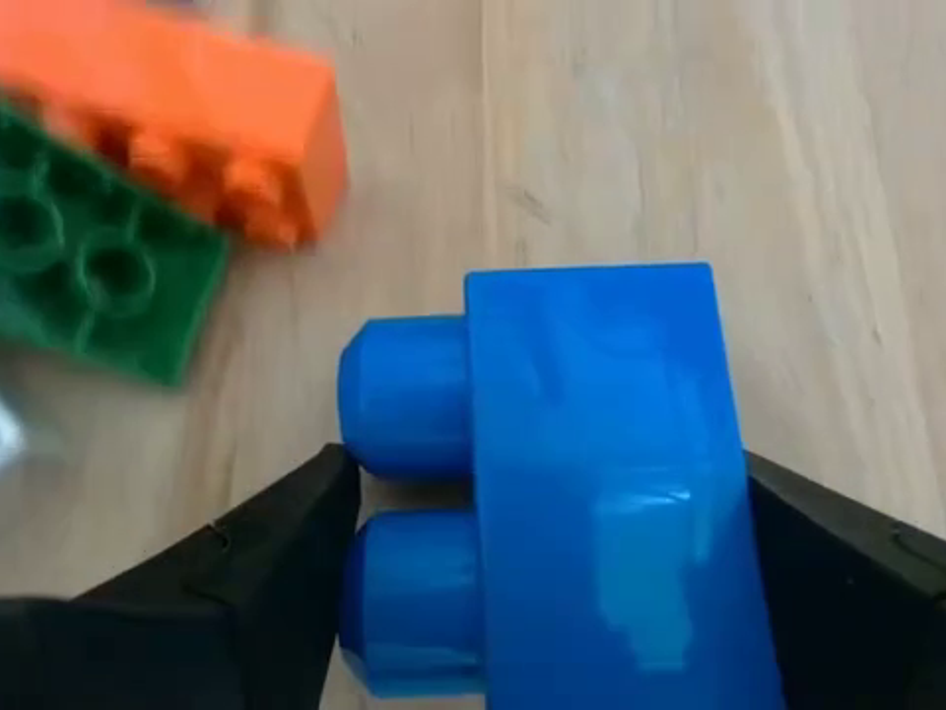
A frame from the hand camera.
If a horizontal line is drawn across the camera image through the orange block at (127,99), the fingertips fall below it.
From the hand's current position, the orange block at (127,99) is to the left.
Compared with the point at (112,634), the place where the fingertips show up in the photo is higher.
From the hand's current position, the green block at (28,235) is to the left.
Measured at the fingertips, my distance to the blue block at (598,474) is 2.3 cm.
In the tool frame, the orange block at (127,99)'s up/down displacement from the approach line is 5.8 cm up.
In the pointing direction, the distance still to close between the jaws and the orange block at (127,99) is 0.8 cm.
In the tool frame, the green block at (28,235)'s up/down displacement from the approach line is 3.9 cm up.
